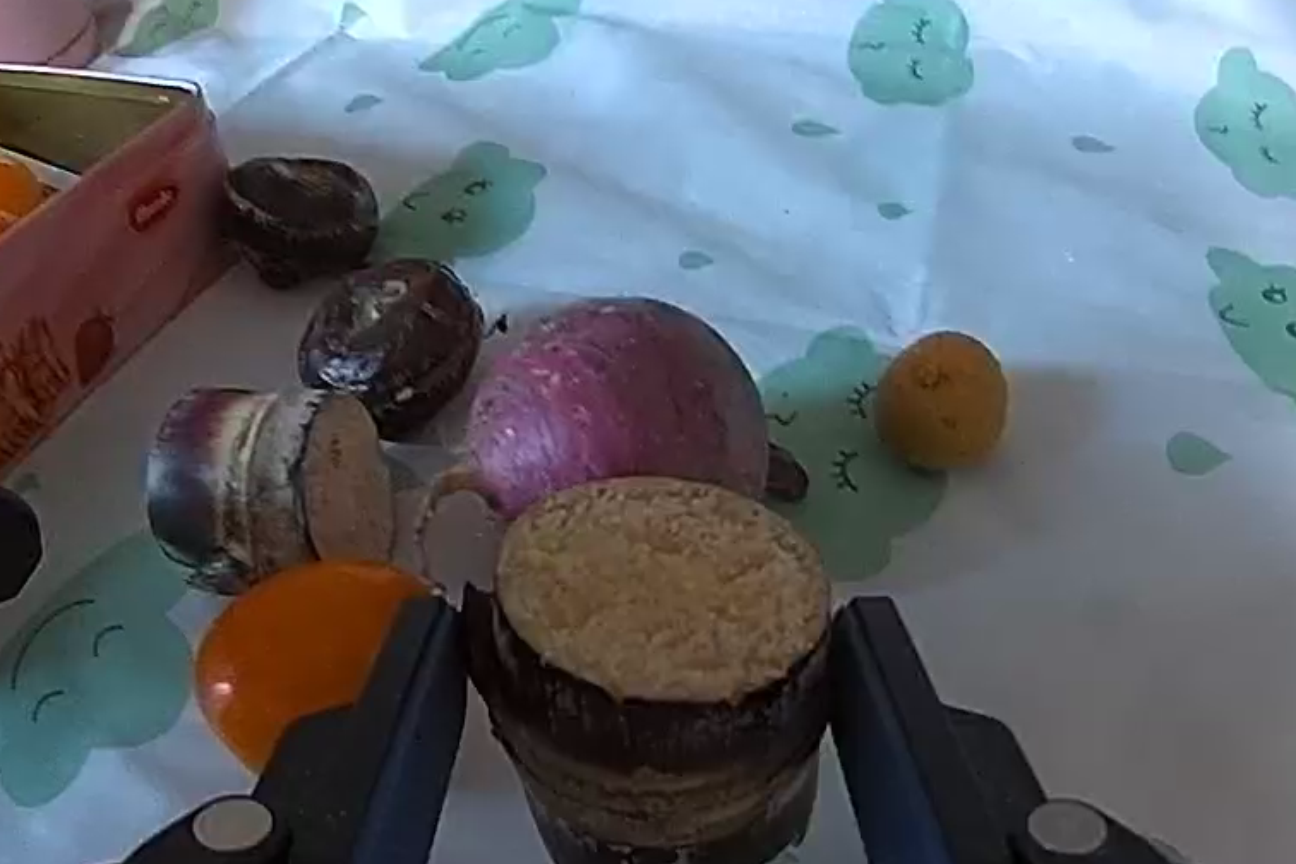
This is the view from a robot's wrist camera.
Q: Turn the image upside down: which of the small yellow fruit at <947, 390> or the dark round fruit at <299, 220> would now appear higher?
A: the small yellow fruit
Q: Suppose a pointer is wrongly resting on the dark round fruit at <299, 220> instead of the small yellow fruit at <947, 390>. To fix it, should it slide left or right in the picture?
A: right
Q: To hold on to the small yellow fruit at <947, 390> with a single half-width crop, which side should I cut away, left or right?
A: left
